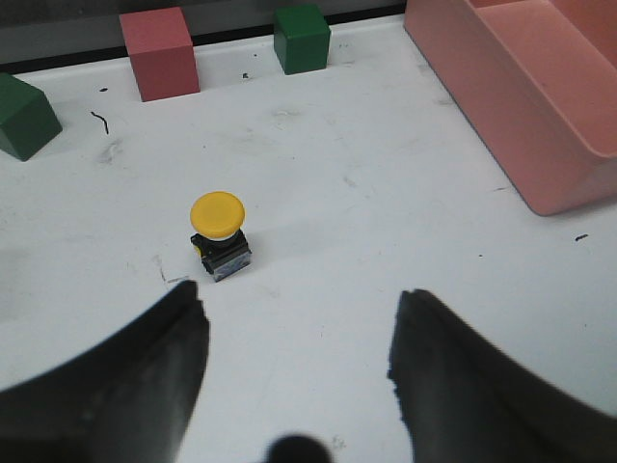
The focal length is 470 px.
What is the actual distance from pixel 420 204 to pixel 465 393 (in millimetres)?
369

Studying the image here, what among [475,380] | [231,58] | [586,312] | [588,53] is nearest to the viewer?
[475,380]

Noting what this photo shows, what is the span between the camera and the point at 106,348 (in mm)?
87

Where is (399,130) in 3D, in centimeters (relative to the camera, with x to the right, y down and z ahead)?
(9.4, -8.2, 49.0)

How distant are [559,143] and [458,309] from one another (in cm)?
15.8

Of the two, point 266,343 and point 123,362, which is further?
point 266,343

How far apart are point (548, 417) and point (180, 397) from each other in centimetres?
7.1

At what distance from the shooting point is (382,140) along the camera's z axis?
0.481m

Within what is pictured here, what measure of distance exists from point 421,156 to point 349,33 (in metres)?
0.194

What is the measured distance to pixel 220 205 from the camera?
1.102ft

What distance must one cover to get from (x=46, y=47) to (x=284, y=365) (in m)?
0.400

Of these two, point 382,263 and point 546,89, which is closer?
point 382,263

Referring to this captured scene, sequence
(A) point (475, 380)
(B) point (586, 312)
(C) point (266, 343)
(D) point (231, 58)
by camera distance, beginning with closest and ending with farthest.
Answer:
(A) point (475, 380)
(C) point (266, 343)
(B) point (586, 312)
(D) point (231, 58)

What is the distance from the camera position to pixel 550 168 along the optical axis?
15.95 inches

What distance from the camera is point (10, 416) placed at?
0.213 feet

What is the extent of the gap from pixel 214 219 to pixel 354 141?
7.87 inches

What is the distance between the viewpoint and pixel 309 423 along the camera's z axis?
0.331 metres

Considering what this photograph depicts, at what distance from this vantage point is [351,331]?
37.0 cm

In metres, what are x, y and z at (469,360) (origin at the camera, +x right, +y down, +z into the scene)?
(0.028, 0.026, 0.083)

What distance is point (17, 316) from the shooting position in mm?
356

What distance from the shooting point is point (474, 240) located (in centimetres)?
42.5

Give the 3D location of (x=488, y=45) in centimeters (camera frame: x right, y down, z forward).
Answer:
(16.4, -15.0, 43.5)
